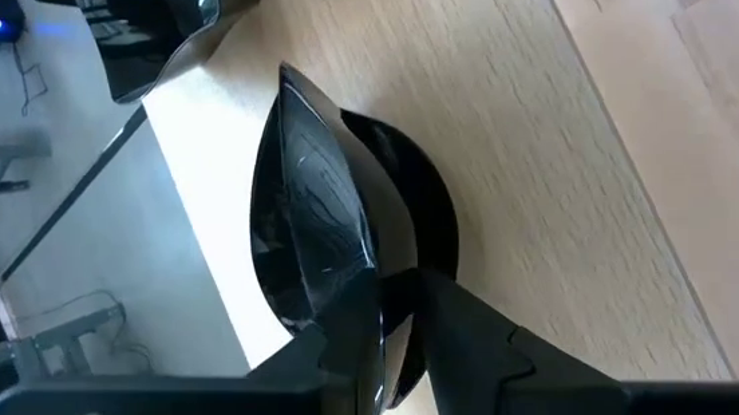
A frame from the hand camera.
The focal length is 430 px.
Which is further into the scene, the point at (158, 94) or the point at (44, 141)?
point at (44, 141)
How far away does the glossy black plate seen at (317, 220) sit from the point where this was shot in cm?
11
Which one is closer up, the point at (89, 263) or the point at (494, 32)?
point at (494, 32)
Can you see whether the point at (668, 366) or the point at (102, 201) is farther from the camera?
point at (102, 201)
